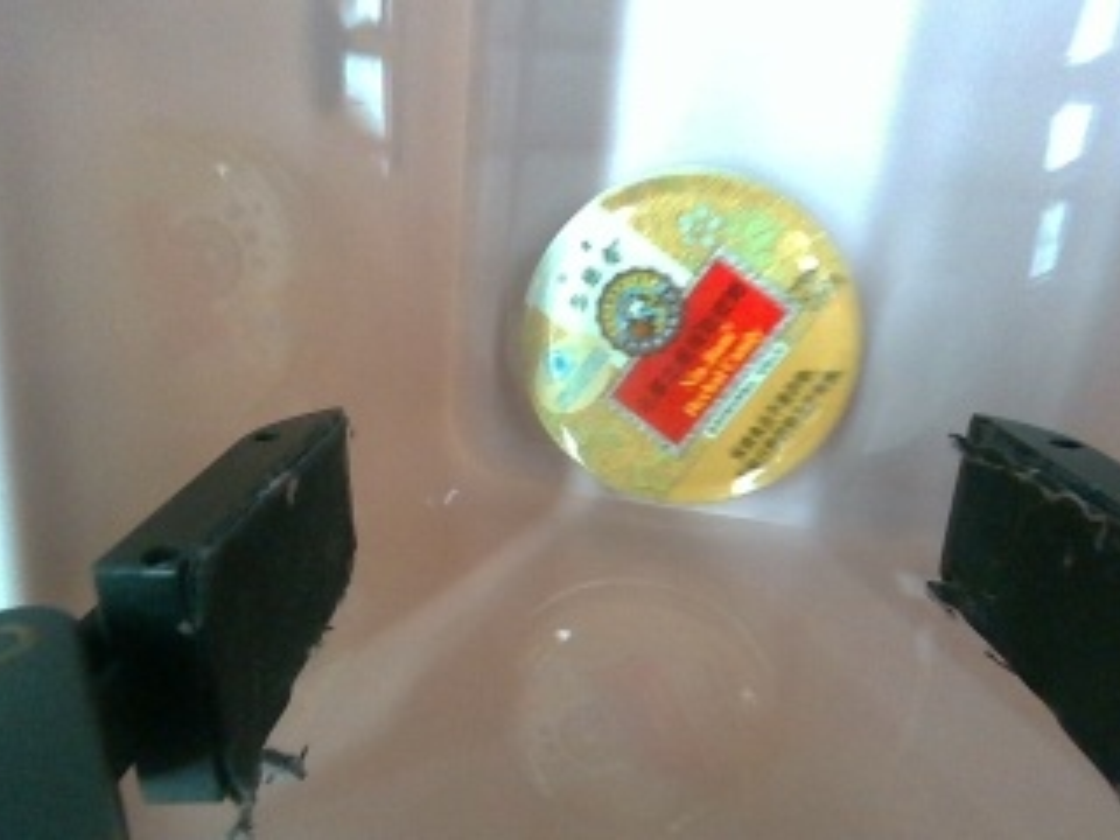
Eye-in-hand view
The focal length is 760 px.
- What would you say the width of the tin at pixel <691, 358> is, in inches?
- I'd estimate 2.7 in.
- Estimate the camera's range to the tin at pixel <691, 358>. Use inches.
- It's 6.2 in away.
